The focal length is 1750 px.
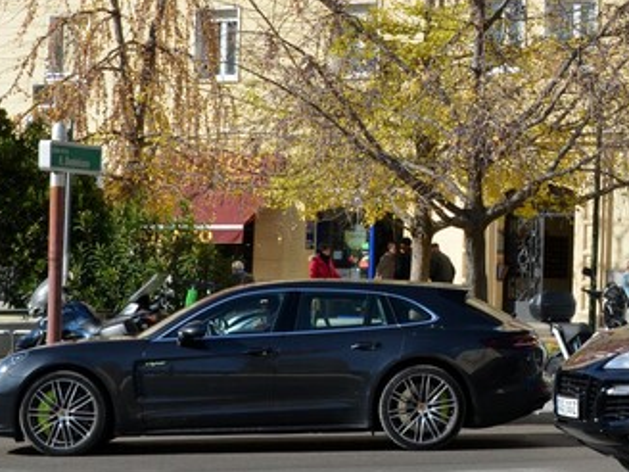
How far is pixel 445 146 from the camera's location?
21.3 metres

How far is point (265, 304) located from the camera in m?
15.4

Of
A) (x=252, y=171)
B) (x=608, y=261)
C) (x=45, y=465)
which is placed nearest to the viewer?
(x=45, y=465)

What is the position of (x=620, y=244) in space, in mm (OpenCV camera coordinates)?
(5670, 161, 32380)

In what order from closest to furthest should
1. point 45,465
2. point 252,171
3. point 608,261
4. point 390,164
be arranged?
1. point 45,465
2. point 390,164
3. point 252,171
4. point 608,261

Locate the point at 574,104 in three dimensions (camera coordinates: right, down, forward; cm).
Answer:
(312, -158, 2100)

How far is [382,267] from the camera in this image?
26517mm

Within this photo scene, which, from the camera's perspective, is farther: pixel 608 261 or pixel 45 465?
pixel 608 261

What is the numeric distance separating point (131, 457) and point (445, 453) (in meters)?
2.69

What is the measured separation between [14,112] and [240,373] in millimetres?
22512

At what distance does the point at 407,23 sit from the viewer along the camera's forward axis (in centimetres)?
2278

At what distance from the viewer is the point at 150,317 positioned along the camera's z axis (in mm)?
19727

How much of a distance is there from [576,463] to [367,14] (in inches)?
431

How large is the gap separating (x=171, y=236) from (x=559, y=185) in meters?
5.24

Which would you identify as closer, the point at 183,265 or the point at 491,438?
the point at 491,438

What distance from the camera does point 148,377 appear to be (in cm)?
1513

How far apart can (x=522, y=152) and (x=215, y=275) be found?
5077 mm

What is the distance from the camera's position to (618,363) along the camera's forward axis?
38.3 feet

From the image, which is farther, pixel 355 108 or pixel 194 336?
pixel 355 108

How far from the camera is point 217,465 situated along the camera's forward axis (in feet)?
46.7

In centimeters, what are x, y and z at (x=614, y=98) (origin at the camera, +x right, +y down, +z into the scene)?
(360, -164, 2094)

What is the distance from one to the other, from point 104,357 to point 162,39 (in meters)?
11.8

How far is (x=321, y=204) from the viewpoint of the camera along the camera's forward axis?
2441 cm
